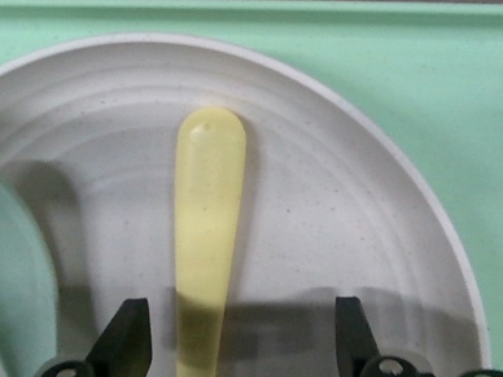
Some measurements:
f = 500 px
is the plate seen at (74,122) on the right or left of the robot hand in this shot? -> left
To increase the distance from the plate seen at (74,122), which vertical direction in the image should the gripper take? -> down
